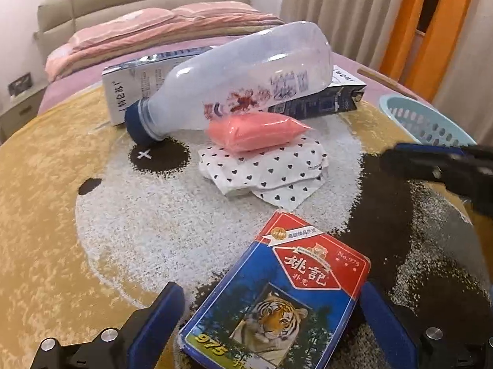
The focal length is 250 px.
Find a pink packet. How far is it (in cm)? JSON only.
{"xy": [256, 130], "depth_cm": 15.7}
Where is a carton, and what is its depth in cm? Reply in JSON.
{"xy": [133, 82], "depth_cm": 16.5}
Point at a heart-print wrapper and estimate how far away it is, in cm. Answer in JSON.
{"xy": [268, 174], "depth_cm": 16.6}
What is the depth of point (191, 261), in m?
0.13
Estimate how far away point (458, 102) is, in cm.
123.0
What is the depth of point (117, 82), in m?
0.15
